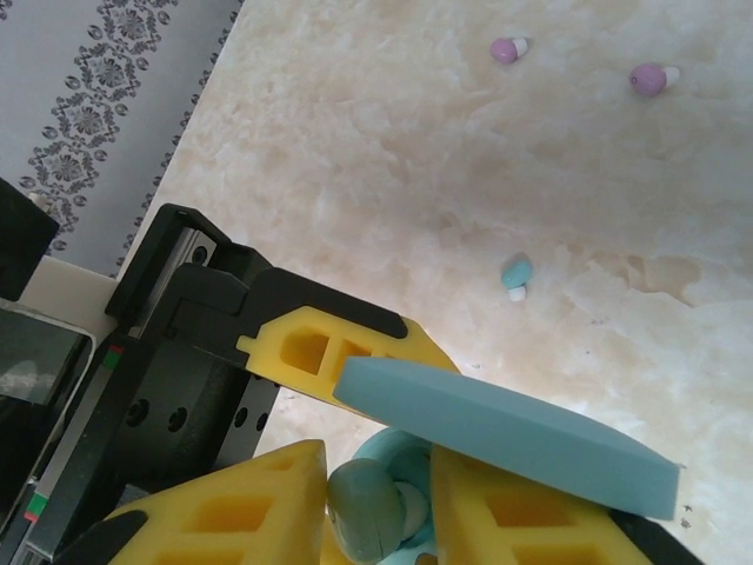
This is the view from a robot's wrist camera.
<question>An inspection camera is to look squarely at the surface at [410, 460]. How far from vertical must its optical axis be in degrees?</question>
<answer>35</answer>
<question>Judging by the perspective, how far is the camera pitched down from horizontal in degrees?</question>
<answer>58</answer>
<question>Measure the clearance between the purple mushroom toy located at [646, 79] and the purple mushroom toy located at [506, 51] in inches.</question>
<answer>3</answer>
